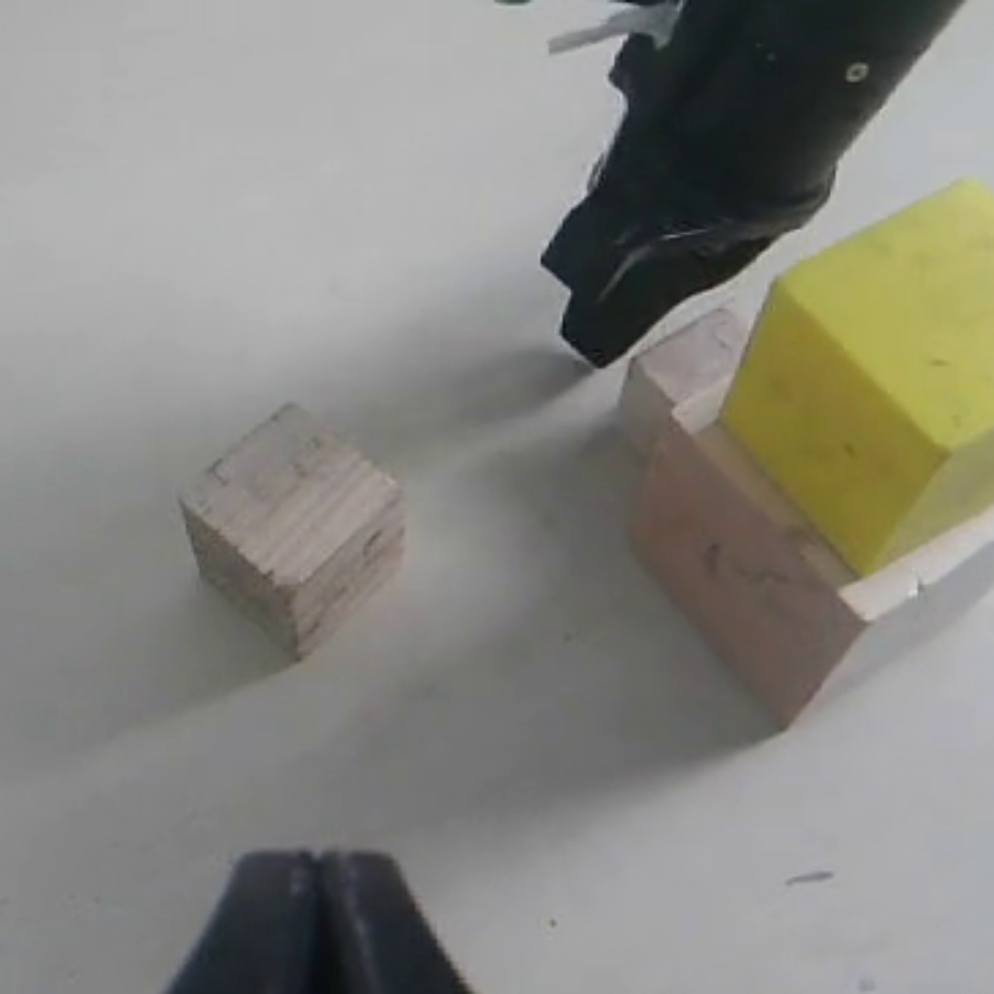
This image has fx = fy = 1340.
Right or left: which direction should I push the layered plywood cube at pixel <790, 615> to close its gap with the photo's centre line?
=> left
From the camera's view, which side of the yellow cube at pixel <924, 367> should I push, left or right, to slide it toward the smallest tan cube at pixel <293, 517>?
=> right
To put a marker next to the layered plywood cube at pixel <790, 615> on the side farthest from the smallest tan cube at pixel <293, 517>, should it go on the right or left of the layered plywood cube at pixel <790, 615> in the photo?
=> right
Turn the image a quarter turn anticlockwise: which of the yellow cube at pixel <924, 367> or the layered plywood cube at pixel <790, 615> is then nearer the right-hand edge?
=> the layered plywood cube
